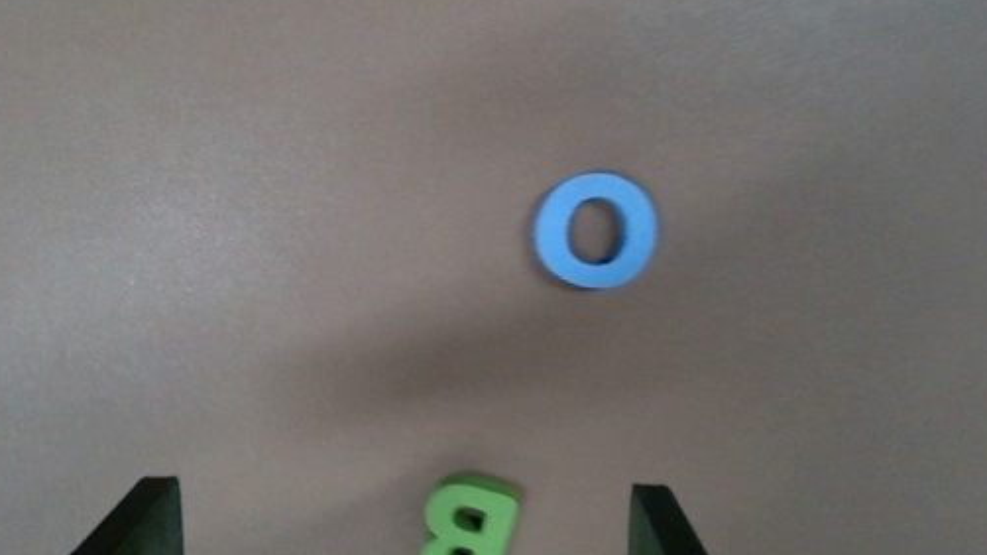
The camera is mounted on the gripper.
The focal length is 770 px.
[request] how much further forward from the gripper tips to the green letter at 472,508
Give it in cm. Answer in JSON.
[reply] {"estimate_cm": 5.8}
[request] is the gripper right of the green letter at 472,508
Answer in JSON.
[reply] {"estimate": false}
